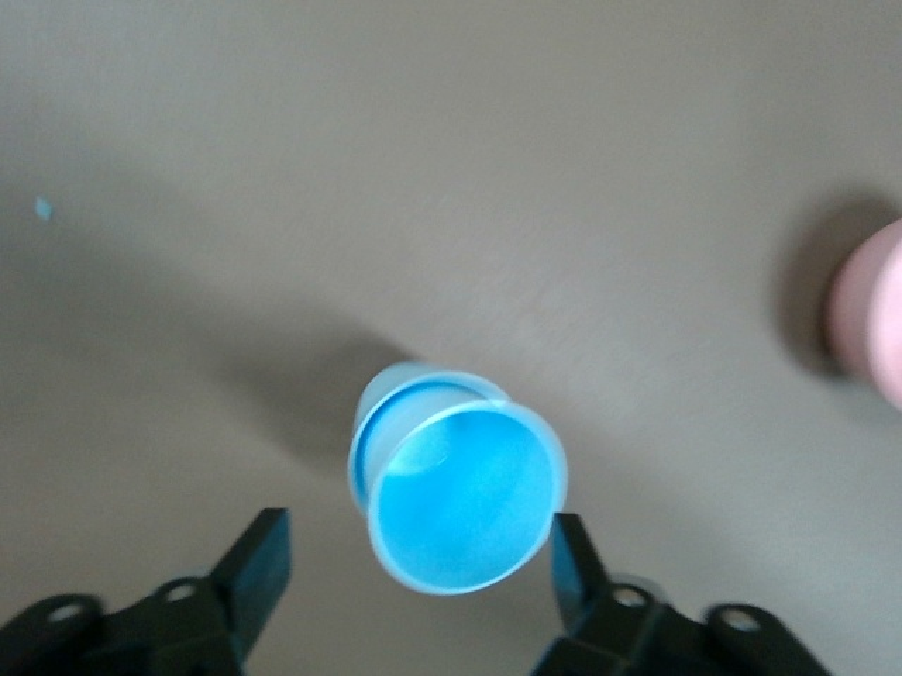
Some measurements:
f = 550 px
the blue cup @ [458, 471] forward separation from the fingertips along the gripper's pointing direction: 11.8 centimetres
the blue cup @ [458, 471] lateral position vs fingertips: Right by 1.2 centimetres
